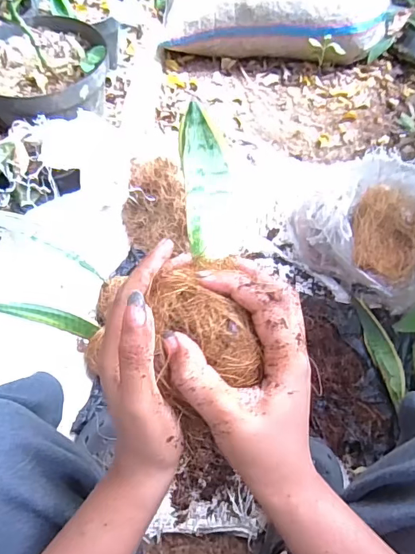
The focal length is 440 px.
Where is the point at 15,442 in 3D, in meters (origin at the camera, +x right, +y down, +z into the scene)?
(-0.138, 0.120, 0.297)

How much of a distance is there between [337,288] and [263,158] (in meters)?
0.38

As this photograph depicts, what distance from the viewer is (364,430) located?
786mm

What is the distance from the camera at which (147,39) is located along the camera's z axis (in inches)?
50.17

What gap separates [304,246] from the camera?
0.90 m

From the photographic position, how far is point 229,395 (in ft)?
0.78

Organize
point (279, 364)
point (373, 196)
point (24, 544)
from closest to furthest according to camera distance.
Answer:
1. point (279, 364)
2. point (24, 544)
3. point (373, 196)

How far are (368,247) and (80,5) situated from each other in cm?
87.6

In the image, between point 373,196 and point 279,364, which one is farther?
point 373,196

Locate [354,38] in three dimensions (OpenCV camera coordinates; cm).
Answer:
(37.6, -60.5, 123.9)

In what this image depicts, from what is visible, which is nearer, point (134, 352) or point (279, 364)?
point (134, 352)

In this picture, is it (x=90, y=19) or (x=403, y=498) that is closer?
(x=403, y=498)

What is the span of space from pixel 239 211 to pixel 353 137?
36.3 cm

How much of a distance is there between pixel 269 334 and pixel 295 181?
2.847 feet

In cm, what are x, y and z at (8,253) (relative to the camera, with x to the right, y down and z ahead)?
(-32.8, -3.5, 71.6)

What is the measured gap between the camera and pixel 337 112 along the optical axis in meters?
1.21

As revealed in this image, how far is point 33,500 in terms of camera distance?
281 millimetres

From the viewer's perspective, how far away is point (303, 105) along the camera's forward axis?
4.018ft

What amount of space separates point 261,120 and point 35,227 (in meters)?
0.68

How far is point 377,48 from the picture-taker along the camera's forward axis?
1282 millimetres

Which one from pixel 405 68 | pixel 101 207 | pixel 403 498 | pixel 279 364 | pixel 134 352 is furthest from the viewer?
pixel 405 68

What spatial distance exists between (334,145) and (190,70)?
453mm

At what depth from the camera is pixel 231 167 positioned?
1089mm
